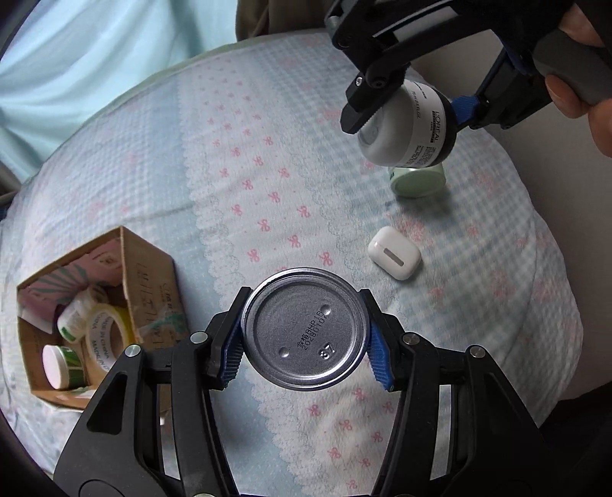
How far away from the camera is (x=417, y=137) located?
10.4 centimetres

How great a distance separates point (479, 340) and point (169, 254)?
0.390 metres

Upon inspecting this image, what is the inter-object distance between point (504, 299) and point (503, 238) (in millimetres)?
85

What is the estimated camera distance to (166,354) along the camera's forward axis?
68mm

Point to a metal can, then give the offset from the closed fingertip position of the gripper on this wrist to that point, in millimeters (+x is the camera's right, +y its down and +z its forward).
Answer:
(304, 331), offset (0, 5, -40)

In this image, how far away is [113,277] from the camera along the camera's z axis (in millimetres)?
218

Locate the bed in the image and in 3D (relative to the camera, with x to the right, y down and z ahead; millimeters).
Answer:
(268,134), at (-55, -144, 316)

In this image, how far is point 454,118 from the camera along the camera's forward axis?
106 millimetres

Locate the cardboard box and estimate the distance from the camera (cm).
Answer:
[147,275], 18.6 cm

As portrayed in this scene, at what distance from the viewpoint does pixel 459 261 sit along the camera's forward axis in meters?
0.239

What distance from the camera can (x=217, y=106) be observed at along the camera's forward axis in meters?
0.349

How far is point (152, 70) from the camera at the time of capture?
556 millimetres

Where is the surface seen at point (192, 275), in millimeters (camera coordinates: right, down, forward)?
(-134, 49, 251)

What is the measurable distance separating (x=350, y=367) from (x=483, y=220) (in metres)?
0.292

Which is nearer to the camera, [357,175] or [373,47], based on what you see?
[373,47]

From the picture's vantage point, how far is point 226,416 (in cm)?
18.6

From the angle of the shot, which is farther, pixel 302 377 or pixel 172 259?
pixel 172 259

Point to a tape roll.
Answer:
[103,335]

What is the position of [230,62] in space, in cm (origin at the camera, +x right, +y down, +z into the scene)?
(-17.1, -38.9, 40.8)

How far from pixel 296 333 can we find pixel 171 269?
0.720 feet

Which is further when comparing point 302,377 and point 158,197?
point 158,197
